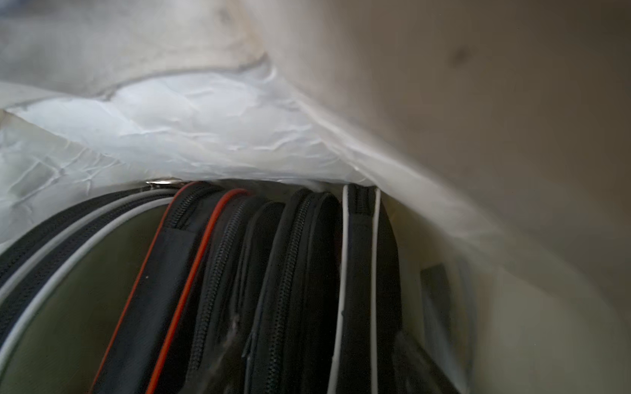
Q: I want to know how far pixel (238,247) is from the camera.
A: About 12.9 cm from the camera.
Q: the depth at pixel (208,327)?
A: Somewhere near 11.5 cm.
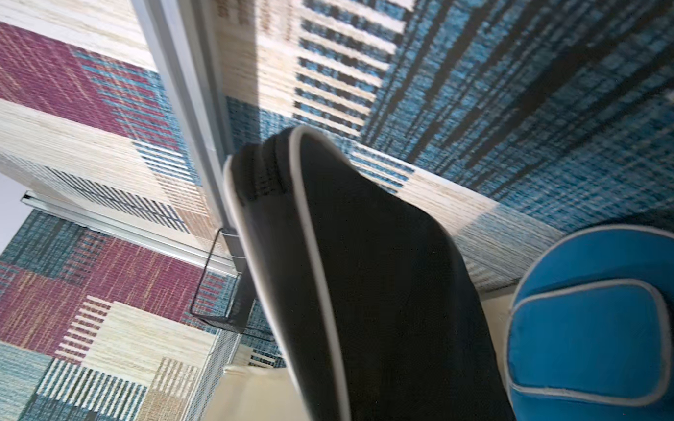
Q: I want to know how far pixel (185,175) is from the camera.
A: About 45.3 cm from the camera.
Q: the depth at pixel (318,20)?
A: Somewhere near 20.5 cm.
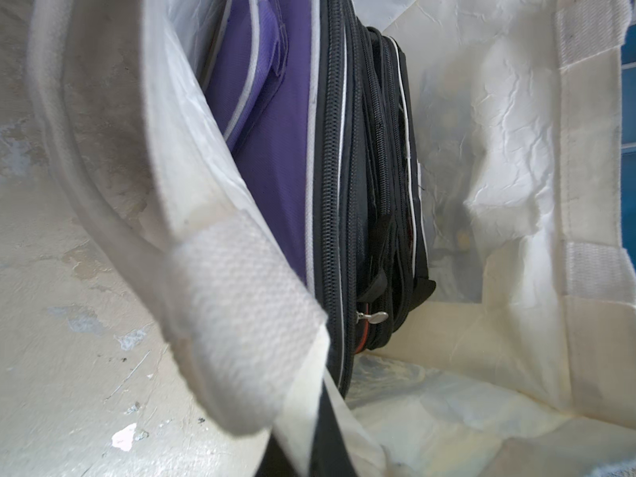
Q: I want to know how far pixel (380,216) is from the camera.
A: About 19.6 cm from the camera.
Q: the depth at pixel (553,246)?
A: Somewhere near 19.8 cm.
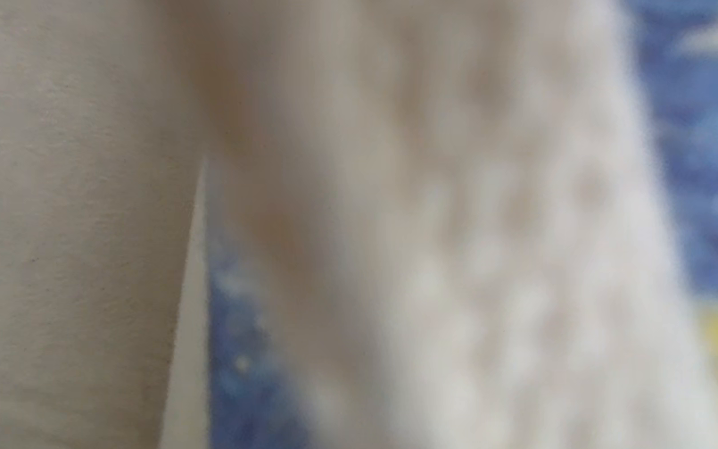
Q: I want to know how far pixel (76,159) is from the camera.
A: About 12.3 cm from the camera.
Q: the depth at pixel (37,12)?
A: Somewhere near 12.4 cm.
